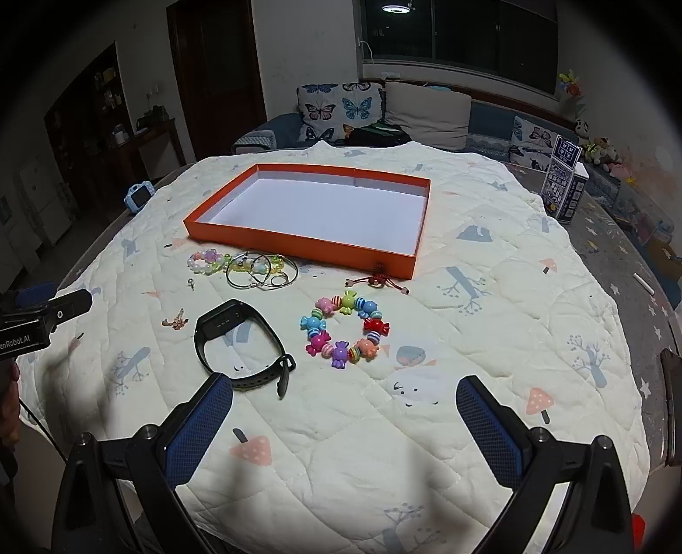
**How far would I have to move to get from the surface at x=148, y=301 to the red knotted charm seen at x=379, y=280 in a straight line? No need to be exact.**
262 mm

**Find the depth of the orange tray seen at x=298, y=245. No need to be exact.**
275 mm

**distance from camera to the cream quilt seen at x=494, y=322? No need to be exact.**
206 mm

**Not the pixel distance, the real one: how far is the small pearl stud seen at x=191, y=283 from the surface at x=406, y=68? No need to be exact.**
2584 mm

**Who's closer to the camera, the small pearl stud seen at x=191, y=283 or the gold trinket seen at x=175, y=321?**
the gold trinket

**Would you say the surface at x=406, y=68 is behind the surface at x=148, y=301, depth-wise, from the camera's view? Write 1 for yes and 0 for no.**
1

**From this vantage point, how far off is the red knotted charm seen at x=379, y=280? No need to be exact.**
254 mm

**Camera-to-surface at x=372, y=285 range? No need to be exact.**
252 mm

